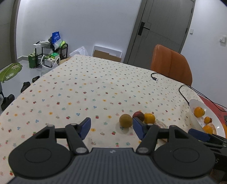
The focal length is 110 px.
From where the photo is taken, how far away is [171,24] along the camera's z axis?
121.8 cm

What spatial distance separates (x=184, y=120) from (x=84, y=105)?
11.36 inches

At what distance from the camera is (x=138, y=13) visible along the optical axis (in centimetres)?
121.1

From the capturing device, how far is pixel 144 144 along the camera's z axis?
0.218 ft

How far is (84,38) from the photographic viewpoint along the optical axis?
151.2 cm

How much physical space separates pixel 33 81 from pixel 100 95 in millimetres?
1585

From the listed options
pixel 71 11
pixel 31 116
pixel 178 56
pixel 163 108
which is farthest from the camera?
pixel 71 11

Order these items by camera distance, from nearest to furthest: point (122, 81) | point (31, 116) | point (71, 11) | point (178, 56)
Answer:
point (31, 116), point (122, 81), point (178, 56), point (71, 11)

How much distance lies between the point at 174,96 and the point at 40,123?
432 millimetres

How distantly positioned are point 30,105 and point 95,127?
14.9 centimetres

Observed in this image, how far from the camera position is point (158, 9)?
1115 mm

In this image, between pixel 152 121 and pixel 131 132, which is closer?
pixel 131 132

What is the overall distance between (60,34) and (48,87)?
176.9cm

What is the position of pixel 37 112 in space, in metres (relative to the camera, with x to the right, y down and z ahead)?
(-0.150, 0.036, 0.170)

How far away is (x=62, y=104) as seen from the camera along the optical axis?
0.683 ft

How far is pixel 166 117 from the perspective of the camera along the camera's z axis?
25.5cm

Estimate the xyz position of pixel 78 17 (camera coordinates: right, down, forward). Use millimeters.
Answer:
(-548, -1246, 1294)

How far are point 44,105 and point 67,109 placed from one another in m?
0.053

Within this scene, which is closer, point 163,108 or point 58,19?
point 163,108

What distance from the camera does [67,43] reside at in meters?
1.557

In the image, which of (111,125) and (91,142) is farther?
(111,125)

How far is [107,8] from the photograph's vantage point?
3.967 ft

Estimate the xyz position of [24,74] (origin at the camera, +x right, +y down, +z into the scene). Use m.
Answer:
(-1.648, -0.388, 1.438)
